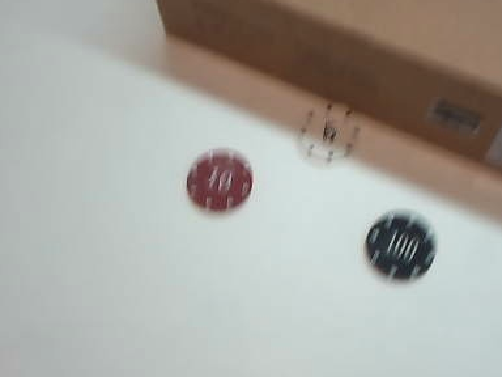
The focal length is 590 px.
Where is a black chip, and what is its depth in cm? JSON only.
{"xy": [403, 244], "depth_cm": 33.0}
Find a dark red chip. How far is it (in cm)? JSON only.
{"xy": [220, 181], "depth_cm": 34.6}
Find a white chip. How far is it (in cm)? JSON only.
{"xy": [327, 132], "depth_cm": 35.8}
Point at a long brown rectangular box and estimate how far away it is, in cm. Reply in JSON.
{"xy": [422, 42], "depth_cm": 30.0}
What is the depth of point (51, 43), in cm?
38.8
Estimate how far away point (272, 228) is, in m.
0.336
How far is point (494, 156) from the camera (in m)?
0.333
